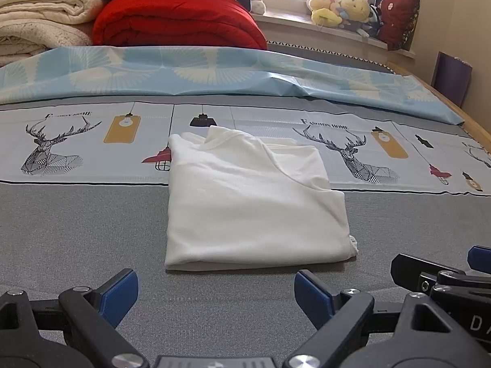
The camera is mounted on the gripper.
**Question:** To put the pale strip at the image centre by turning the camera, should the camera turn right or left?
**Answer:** left

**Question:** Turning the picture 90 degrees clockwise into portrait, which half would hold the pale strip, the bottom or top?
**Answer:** top

